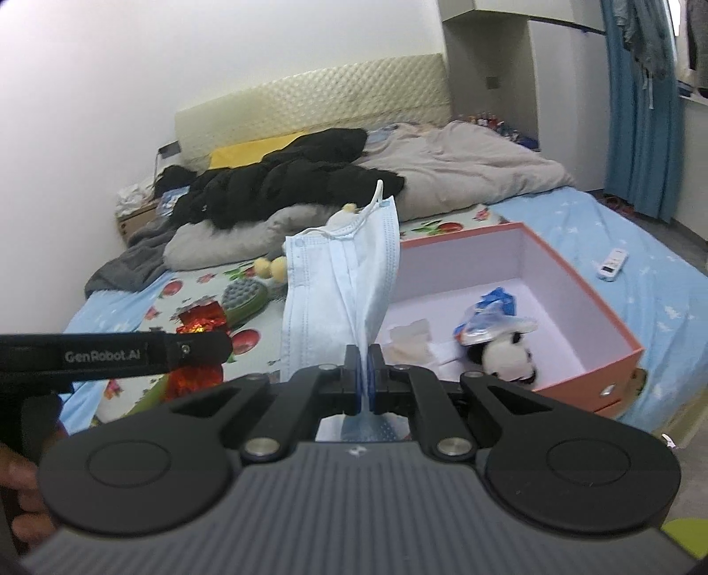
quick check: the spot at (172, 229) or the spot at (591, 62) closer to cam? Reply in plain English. The spot at (172, 229) is nearer.
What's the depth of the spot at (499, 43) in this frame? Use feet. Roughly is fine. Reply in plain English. The depth is 5 feet.
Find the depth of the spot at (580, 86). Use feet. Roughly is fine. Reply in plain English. Somewhere near 5 feet.
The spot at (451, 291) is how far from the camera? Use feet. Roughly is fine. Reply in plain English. 2 feet from the camera.
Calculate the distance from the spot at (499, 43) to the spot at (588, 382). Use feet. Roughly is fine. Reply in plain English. Around 8 feet, point to point.
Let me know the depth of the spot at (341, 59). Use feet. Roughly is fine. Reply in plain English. 6 feet or so.
